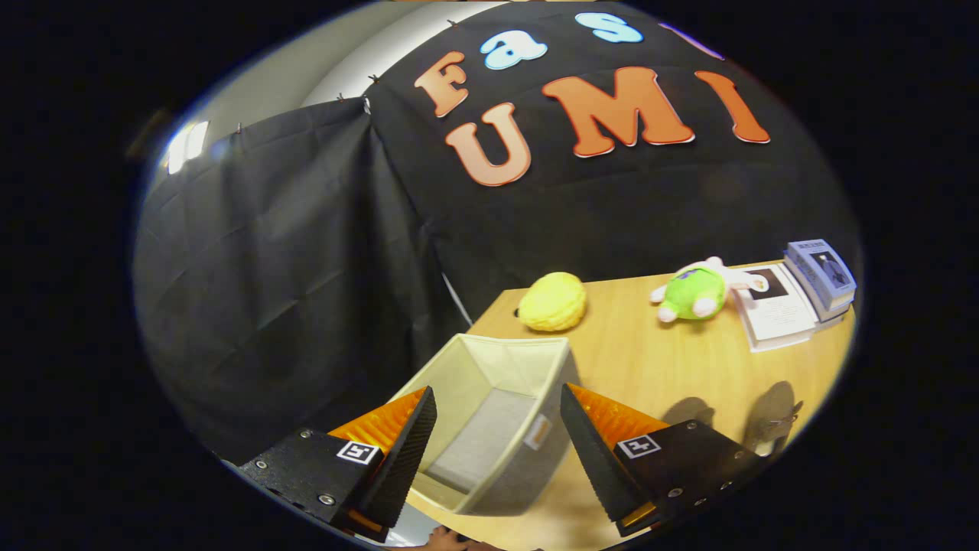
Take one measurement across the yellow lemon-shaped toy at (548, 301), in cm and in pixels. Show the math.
Physical size: about 15.0 cm
Opposite edges: (520, 301), (585, 301)
Size in pixels = 585 - 520 = 65 px
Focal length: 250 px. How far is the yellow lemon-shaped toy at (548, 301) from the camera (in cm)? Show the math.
Depth = focal length * physical size / size in pixels = 250 * 15.0 / 65 = 57.7 cm
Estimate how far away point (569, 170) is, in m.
0.65
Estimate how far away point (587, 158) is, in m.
0.60
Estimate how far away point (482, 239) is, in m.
0.96
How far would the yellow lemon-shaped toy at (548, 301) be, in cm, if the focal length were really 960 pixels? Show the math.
Depth = focal length * physical size / size in pixels = 960 * 15.0 / 65 = 221.5 cm
